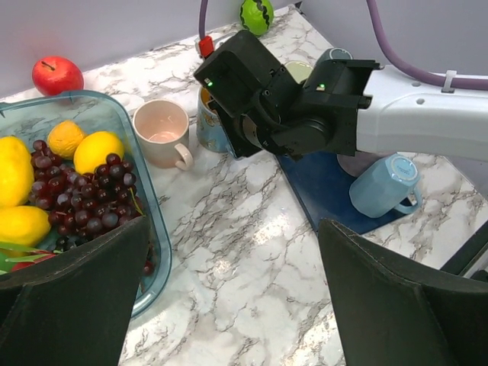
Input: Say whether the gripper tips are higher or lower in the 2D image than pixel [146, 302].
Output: higher
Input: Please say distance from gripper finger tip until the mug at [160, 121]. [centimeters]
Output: 41.5 centimeters
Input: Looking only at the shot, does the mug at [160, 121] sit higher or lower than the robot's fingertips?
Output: higher
